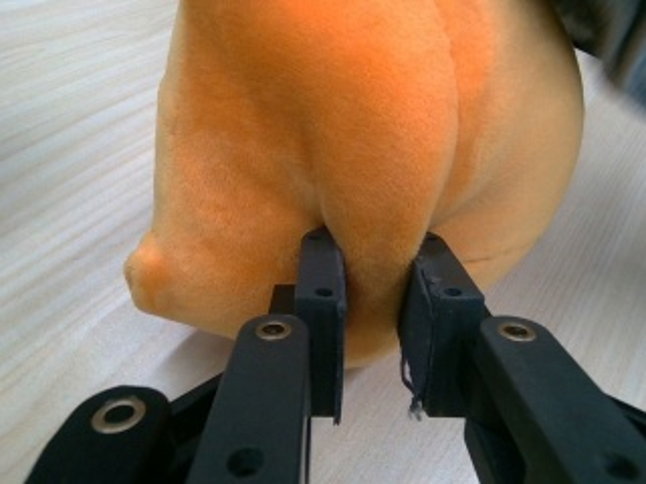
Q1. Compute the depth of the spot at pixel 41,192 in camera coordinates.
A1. approx. 18.1 cm

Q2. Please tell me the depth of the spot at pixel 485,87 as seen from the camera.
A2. approx. 10.1 cm

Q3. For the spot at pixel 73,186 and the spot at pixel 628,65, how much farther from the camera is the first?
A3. approx. 6.8 cm

